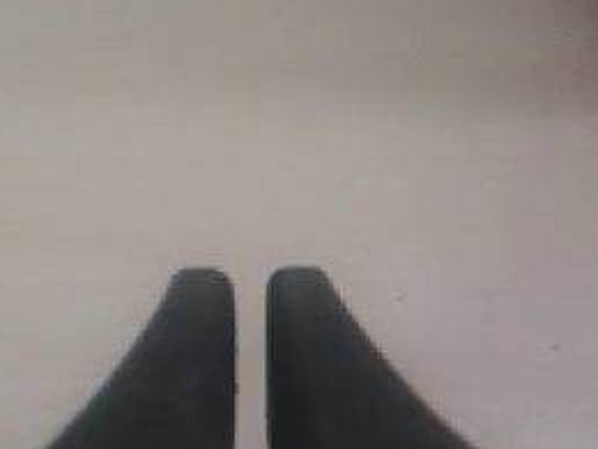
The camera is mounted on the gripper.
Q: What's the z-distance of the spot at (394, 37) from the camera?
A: Roughly 55.8 centimeters from the viewpoint.
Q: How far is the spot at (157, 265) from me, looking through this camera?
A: Around 41.7 centimeters.
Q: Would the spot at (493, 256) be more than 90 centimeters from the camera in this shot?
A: no
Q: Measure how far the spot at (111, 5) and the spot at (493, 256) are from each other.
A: I'd say 25.5 centimeters.
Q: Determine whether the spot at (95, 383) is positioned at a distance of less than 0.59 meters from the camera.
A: yes
